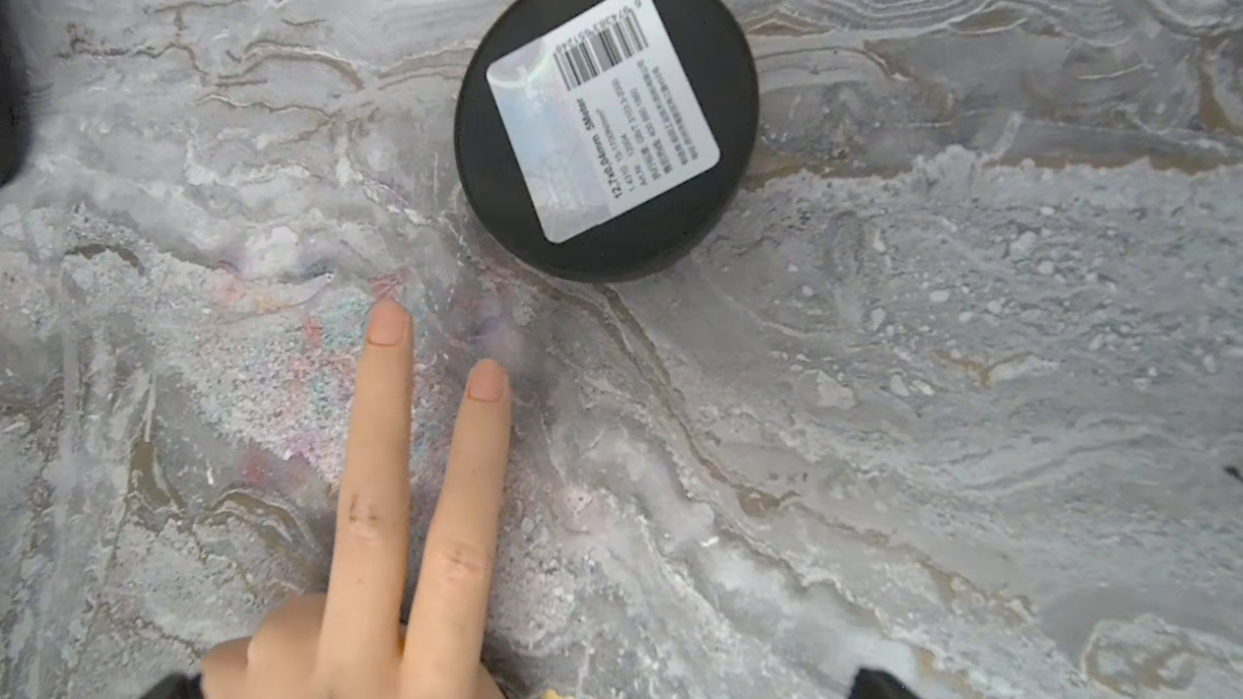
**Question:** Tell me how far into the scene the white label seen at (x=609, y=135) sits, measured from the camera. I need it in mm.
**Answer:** 181 mm.

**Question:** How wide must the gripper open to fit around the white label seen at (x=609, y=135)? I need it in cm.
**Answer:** 5.0 cm.

